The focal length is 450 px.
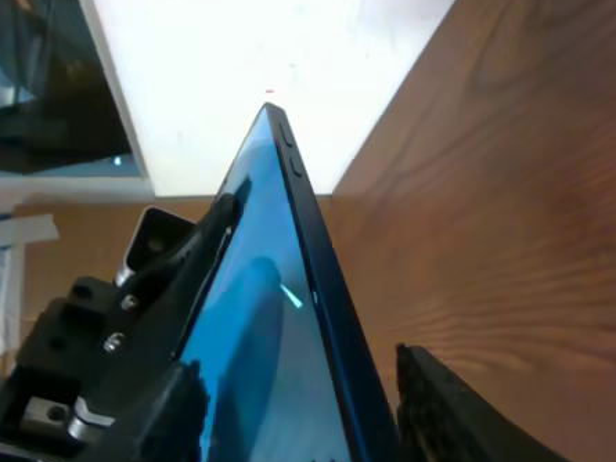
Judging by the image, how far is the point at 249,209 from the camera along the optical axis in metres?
0.139

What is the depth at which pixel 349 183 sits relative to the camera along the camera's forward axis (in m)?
0.806

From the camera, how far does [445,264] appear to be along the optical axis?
1.596 ft

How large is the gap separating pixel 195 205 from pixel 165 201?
0.198 ft

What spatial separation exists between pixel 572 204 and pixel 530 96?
94 millimetres

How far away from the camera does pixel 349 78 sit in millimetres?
569

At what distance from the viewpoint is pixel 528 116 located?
35.5 cm

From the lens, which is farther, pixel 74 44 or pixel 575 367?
pixel 74 44

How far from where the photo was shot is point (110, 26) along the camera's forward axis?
468 millimetres

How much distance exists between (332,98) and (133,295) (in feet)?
1.628

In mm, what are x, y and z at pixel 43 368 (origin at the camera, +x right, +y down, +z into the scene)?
(-96, 50, 158)

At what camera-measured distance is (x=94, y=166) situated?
80.9cm

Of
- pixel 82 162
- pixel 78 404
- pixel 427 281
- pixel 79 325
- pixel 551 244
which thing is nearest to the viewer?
pixel 78 404

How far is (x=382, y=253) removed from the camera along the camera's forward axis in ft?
2.161

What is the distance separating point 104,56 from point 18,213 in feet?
1.480

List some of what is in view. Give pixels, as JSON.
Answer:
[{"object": "phone", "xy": [288, 328]}]

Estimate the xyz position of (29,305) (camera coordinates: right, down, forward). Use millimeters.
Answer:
(-490, 131, 762)

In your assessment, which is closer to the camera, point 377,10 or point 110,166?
point 377,10
